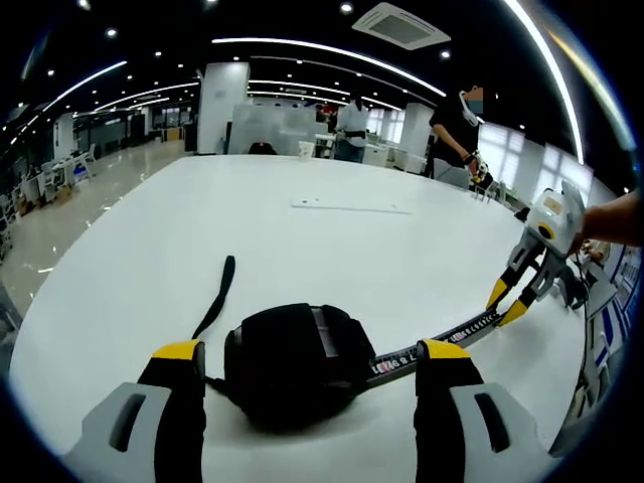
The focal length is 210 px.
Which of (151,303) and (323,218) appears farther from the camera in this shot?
(323,218)

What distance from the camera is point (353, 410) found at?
0.13 m

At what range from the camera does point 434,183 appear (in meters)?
1.12

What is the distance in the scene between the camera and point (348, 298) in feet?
0.79

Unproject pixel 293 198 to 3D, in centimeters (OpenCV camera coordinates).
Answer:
(-5.5, -11.0, 48.8)

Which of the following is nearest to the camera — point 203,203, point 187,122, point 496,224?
point 203,203

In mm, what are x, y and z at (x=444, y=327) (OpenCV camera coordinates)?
(153, 99, 209)

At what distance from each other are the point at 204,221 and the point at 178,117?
5.70 metres

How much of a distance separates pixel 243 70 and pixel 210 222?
483.7cm

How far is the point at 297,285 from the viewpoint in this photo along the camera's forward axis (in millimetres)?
249

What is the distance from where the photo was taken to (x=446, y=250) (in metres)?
0.38

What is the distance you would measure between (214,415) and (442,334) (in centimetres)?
22.4

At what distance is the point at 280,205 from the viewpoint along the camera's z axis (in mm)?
442

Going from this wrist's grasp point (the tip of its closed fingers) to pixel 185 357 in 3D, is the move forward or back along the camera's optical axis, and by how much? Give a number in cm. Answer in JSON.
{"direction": "back", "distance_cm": 4.5}

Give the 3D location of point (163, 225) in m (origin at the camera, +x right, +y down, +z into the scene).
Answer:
(-0.283, -0.036, 0.318)

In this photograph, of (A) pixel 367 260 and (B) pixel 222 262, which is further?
(A) pixel 367 260

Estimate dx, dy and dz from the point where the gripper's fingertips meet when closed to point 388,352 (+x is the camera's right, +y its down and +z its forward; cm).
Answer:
(6.7, 4.6, 6.5)

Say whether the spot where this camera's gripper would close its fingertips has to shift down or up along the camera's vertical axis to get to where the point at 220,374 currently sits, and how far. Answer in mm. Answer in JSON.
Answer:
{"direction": "down", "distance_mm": 49}

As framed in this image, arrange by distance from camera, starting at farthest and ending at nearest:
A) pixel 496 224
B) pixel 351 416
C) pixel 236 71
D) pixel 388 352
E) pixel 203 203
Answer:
pixel 236 71
pixel 496 224
pixel 203 203
pixel 388 352
pixel 351 416

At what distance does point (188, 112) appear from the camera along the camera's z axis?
381.4 centimetres

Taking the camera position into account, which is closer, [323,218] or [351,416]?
[351,416]

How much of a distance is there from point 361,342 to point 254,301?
15.2 centimetres

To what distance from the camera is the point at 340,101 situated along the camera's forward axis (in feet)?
16.89

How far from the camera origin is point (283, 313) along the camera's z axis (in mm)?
97

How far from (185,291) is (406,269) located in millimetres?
305

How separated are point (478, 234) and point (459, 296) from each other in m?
0.39

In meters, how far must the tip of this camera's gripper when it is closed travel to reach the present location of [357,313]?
0.12
